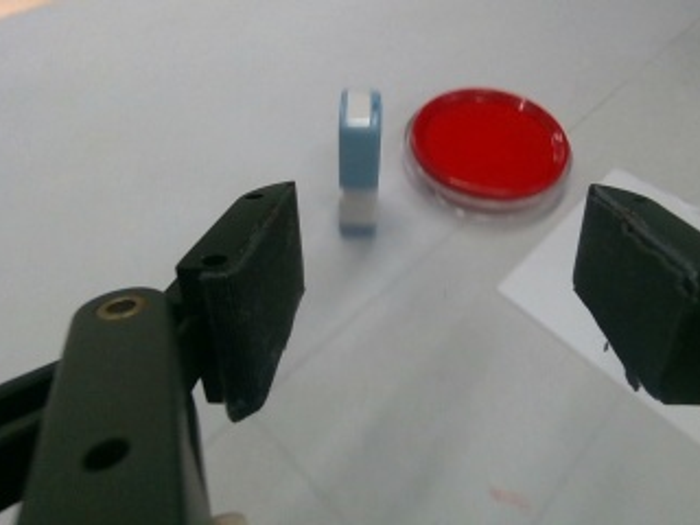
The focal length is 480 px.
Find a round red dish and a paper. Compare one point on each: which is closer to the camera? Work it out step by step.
Round red dish: at (488, 141), depth ≈ 22.7 cm
Paper: at (537, 285), depth ≈ 19.6 cm
Depths: 19.6 < 22.7
Closer: paper
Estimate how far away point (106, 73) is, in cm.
25.6
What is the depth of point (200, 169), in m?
0.22
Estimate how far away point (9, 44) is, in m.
0.26
